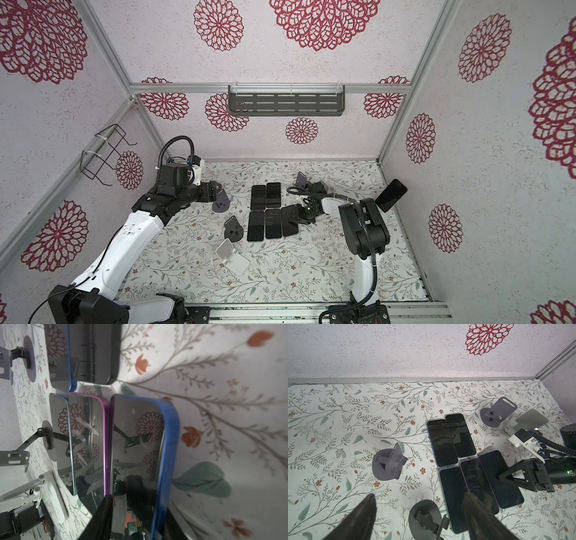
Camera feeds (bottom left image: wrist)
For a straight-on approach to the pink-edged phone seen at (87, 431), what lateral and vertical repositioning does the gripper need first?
4.7cm to the left, 2.8cm up
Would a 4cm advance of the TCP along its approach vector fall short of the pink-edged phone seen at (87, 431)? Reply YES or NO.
YES
